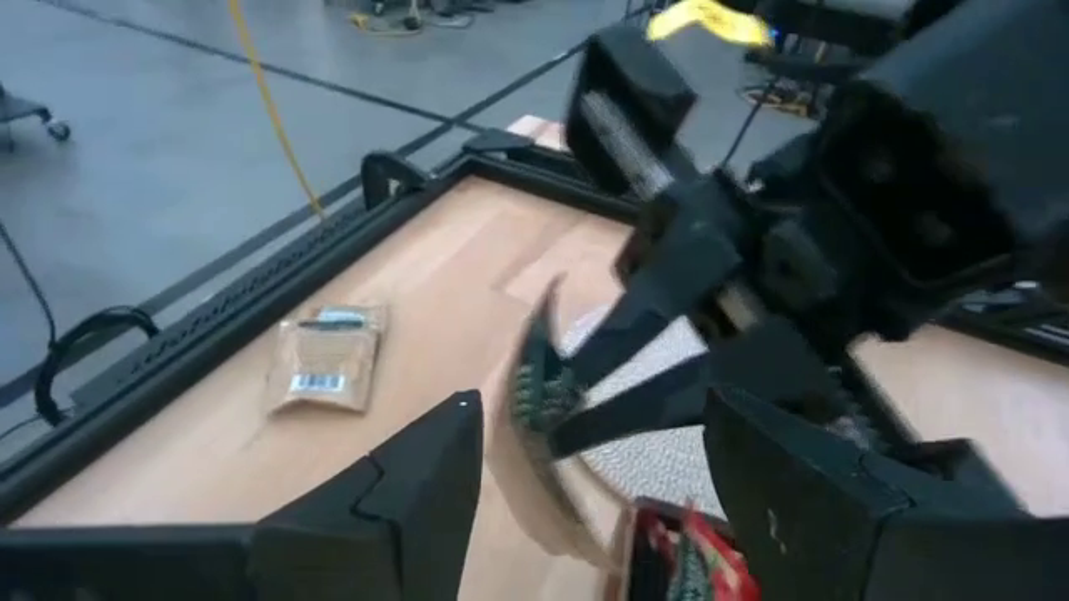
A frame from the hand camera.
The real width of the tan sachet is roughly 65 millimeters.
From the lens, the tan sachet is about 365 millimeters away.
